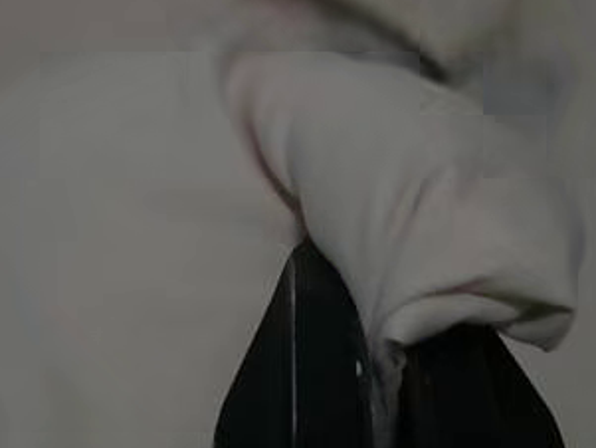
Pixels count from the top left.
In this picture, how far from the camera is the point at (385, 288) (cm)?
8.4 cm
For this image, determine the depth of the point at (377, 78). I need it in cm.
11.3 cm
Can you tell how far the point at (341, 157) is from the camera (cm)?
10.3 cm
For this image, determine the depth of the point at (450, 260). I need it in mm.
81 mm
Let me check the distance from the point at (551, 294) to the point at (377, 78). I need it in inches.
1.8 in
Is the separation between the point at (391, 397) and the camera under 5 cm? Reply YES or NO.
NO
